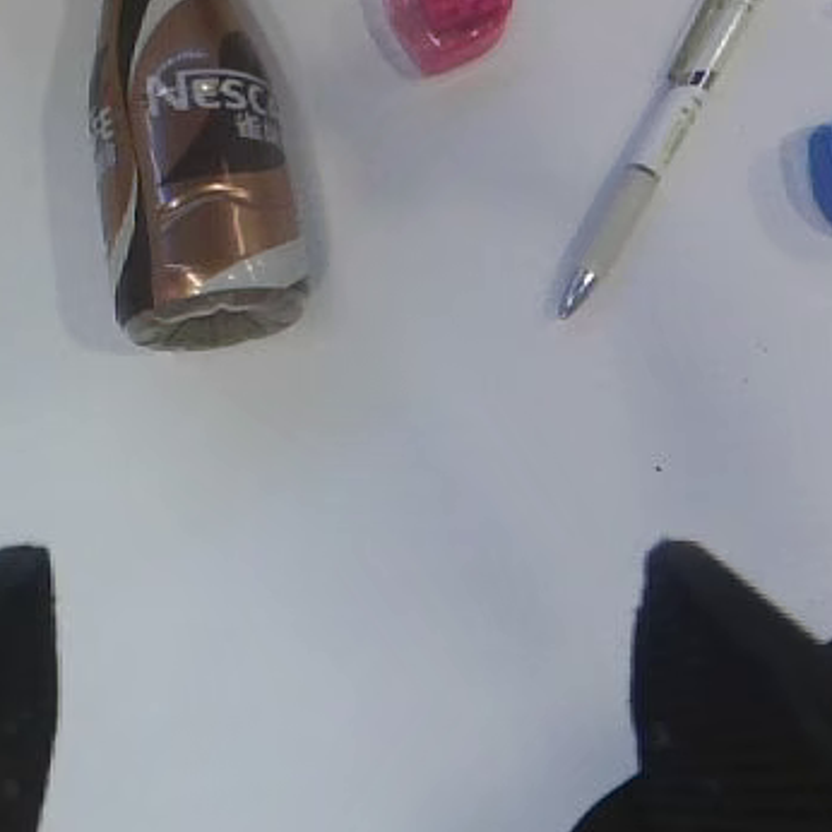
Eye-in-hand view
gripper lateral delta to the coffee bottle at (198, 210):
0.04 meters to the left
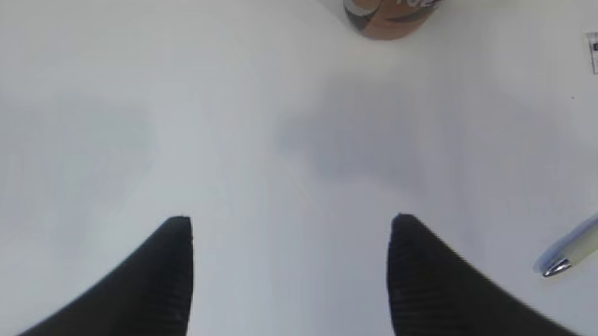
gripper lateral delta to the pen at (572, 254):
0.17 meters to the right
